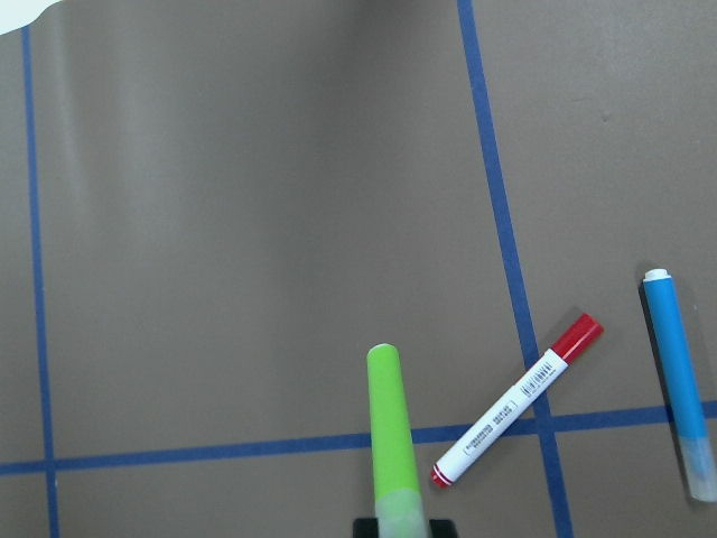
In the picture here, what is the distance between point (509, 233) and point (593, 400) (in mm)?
118

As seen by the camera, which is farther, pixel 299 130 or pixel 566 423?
pixel 299 130

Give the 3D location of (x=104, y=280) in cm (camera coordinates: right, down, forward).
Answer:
(-21.4, 1.1, 43.5)

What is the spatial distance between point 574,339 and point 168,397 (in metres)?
0.30

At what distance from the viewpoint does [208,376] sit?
400mm

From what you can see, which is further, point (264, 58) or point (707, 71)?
point (264, 58)

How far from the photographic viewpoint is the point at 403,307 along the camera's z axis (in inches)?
14.23

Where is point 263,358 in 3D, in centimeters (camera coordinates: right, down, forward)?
(-7.1, 6.8, 38.8)

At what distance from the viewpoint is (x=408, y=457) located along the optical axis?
176mm

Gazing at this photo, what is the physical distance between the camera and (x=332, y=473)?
14.41 inches

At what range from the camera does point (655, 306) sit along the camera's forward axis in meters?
0.31

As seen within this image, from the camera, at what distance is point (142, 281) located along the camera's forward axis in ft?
1.39

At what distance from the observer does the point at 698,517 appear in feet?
0.99

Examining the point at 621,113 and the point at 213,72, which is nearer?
the point at 621,113

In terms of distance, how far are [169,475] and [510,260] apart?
0.30 metres

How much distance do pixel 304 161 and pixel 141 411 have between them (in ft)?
0.78

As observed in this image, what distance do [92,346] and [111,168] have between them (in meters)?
0.15

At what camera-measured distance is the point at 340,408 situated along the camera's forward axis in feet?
1.21

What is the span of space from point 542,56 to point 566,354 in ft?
0.65

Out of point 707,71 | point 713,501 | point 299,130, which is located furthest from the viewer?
point 299,130

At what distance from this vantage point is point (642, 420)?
12.39 inches

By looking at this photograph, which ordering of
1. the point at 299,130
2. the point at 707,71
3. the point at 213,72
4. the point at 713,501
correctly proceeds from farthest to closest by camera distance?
the point at 213,72 → the point at 299,130 → the point at 707,71 → the point at 713,501

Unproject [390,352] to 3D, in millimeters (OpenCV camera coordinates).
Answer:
(14, 39, 234)
